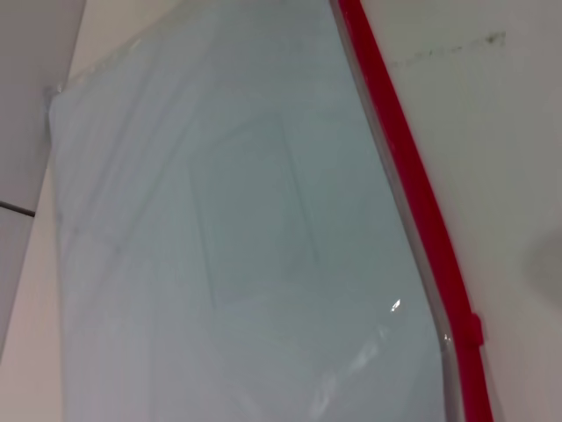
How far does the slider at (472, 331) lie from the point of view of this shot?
around 7.7 inches
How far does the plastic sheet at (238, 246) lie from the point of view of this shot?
around 10.5 inches
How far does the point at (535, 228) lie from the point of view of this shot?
around 7.7 inches
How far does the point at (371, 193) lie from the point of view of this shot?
around 9.2 inches
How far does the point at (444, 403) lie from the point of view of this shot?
around 7.7 inches
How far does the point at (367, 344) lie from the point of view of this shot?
around 8.5 inches
